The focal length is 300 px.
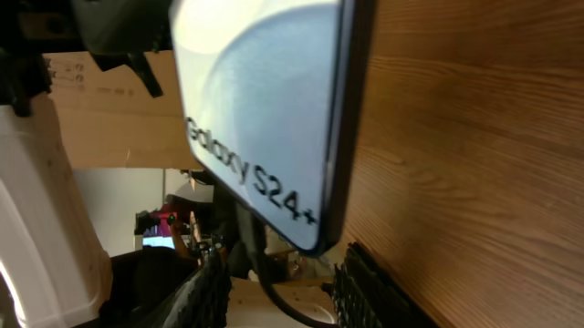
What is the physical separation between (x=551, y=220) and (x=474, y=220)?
85 millimetres

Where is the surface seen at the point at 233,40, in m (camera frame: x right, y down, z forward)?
(-0.014, -0.030, 0.073)

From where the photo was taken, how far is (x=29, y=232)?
0.203 metres

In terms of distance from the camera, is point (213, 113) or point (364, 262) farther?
point (364, 262)

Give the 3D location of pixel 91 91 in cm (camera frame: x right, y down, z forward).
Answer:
(-44.0, -15.9, 65.4)

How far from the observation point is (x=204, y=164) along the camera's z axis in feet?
0.355

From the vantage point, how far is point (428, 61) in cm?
45.3

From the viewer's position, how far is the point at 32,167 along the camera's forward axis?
0.192m

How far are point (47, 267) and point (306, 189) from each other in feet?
0.803

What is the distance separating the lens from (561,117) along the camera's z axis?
0.305 metres

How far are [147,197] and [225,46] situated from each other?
4.008 metres

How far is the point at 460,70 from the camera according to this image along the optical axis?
1.334 feet

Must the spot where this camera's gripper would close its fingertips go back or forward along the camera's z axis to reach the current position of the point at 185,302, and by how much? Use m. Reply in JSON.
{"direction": "back", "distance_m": 0.028}

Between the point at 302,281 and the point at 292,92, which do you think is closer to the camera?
the point at 292,92

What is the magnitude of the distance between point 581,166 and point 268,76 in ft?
1.215

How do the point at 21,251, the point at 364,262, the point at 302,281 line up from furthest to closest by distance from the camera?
the point at 364,262 > the point at 302,281 > the point at 21,251

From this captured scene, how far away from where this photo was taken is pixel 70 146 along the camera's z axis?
66.0 centimetres

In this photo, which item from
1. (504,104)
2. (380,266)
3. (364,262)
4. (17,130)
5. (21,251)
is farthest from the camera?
(364,262)

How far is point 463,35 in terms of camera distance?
403 millimetres

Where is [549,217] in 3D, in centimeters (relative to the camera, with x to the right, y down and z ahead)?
(27.8, 5.8, 31.3)

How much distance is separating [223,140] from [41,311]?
0.806ft

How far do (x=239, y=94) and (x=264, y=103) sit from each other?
0.42 inches

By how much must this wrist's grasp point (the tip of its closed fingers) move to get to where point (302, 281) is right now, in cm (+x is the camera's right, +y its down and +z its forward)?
(1.9, 13.2, 31.9)

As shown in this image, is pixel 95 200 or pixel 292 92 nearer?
pixel 292 92

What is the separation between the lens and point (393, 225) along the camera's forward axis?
0.515 meters

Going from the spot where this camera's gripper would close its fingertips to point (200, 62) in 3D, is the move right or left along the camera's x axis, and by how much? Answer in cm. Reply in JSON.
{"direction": "left", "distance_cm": 2.6}

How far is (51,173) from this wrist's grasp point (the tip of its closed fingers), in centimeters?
20.4
